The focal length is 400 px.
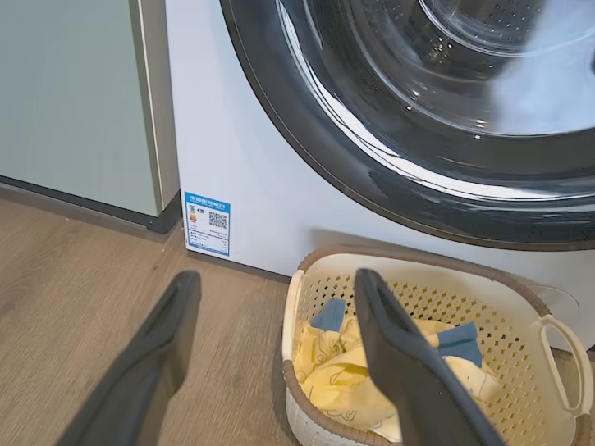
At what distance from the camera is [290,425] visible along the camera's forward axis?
43.9 centimetres

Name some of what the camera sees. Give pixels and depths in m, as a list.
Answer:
- clothes [332,362]: 0.453 m
- basket [554,393]: 0.413 m
- washing machine door [493,181]: 0.381 m
- blue label [207,223]: 0.570 m

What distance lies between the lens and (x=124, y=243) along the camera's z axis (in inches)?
26.35

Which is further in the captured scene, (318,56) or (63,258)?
(63,258)

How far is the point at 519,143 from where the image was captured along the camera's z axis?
0.367 metres

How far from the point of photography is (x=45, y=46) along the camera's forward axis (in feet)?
1.405

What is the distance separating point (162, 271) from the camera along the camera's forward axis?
0.637 meters

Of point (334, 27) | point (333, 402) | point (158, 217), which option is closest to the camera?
point (334, 27)

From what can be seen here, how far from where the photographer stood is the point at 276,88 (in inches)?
14.37

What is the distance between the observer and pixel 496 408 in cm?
48.2

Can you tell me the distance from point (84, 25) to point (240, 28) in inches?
7.50

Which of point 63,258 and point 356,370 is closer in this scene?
point 356,370

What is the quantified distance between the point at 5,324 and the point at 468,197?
0.618 meters

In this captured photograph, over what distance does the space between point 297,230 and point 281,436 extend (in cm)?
25.1

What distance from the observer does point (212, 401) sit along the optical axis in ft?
1.624

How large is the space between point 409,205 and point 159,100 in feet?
1.007

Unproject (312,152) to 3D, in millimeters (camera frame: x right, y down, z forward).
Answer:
(15, -70, 400)

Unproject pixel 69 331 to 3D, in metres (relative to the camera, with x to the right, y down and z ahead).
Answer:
(-0.318, 0.153, 0.542)
